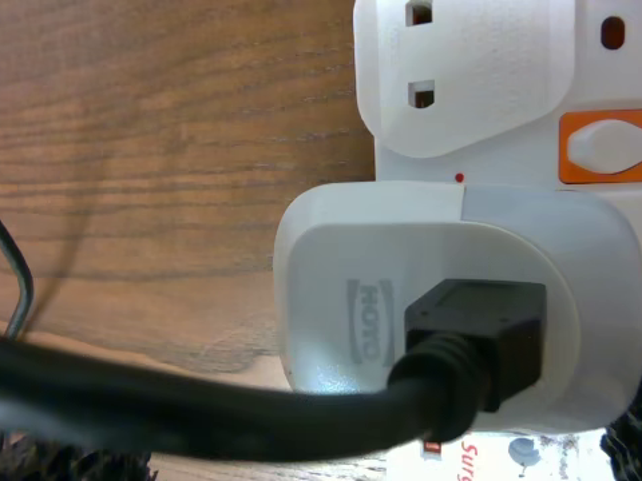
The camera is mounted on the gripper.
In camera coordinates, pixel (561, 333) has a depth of 65 millimeters.
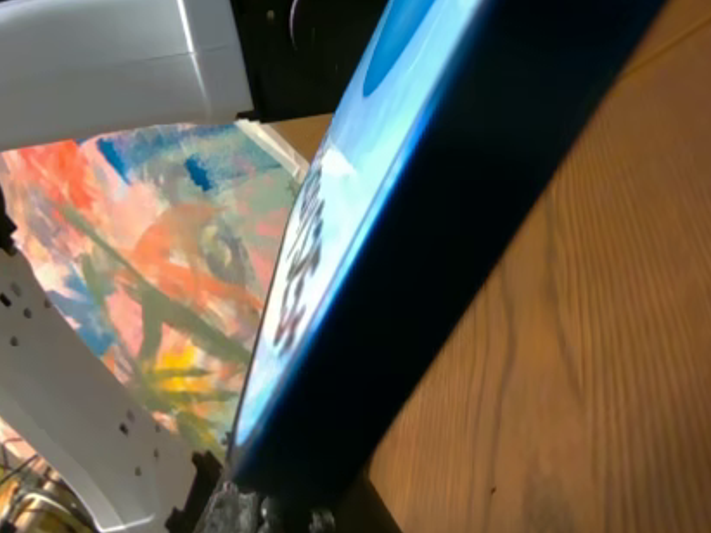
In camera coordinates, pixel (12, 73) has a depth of 194 millimeters.
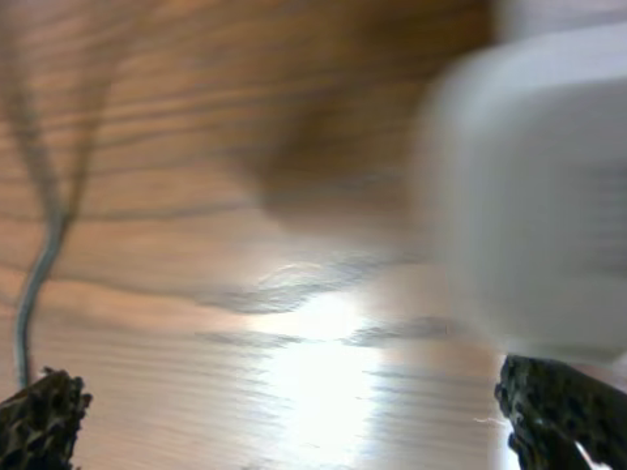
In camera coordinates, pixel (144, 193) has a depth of 151 millimeters.
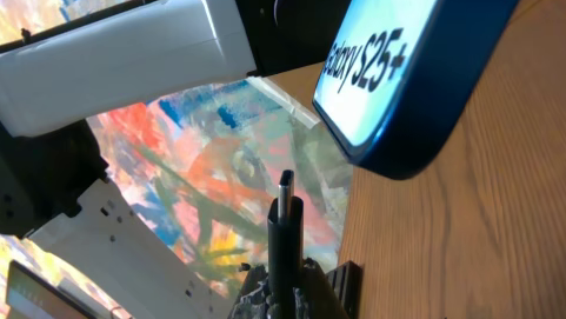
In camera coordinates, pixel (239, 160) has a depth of 1012 millimeters.
